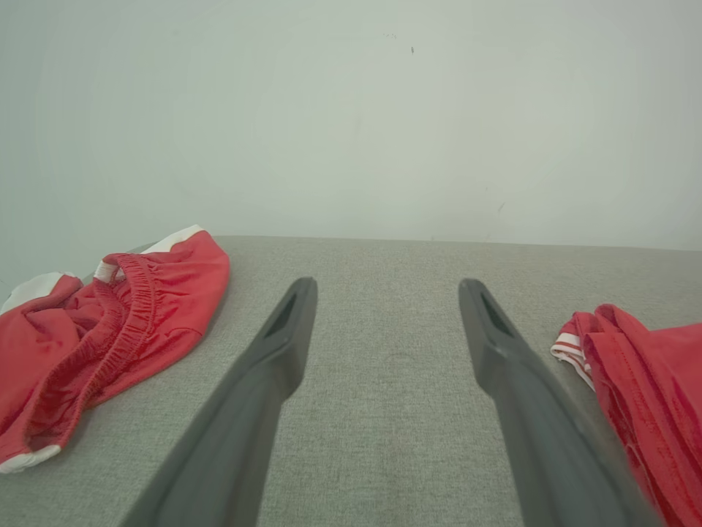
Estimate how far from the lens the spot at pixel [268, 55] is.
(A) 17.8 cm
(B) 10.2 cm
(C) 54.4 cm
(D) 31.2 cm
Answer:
C
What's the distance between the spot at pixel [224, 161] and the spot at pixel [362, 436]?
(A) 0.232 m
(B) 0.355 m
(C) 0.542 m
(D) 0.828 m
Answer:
C
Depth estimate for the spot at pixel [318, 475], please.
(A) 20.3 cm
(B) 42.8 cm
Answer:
A
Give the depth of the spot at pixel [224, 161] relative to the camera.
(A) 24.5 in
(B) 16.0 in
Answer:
A
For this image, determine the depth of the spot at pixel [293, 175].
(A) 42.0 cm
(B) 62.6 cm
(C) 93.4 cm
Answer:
B
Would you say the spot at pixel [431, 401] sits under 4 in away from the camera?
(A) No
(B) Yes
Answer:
A
